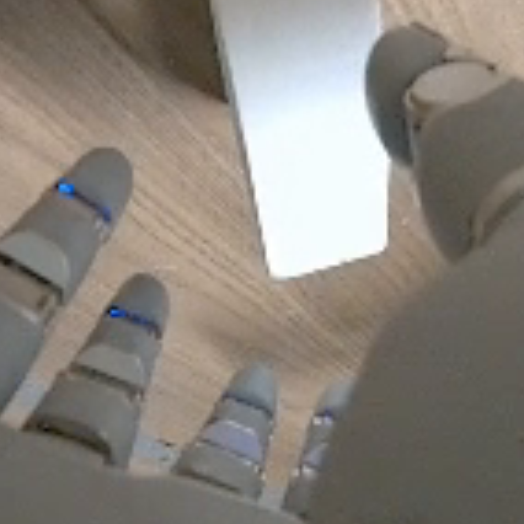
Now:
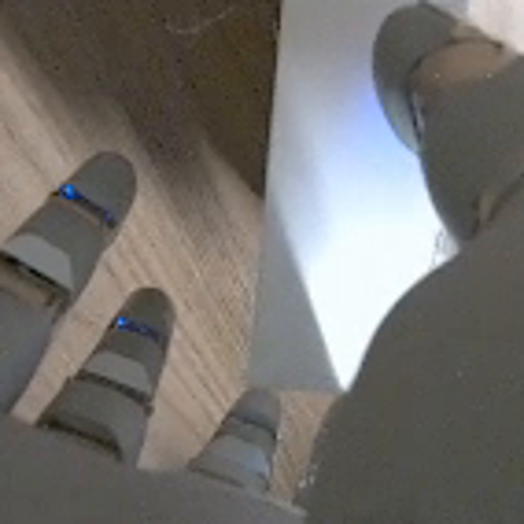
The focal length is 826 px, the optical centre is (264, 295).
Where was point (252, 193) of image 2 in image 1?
[214, 100]
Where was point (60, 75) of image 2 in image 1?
[24, 63]
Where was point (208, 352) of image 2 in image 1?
[214, 239]
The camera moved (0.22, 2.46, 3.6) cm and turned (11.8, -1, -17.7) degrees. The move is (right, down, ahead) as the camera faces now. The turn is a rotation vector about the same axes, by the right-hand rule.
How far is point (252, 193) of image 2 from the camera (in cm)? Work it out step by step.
Match in image 1: (214, 100)
Lens distortion: small, but non-square pixels can throw off triangulation
Depth by eye ≈ 25.4 cm
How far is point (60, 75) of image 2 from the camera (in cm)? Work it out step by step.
Match in image 1: (24, 63)
Lens distortion: small, but non-square pixels can throw off triangulation
Depth by eye ≈ 22.8 cm
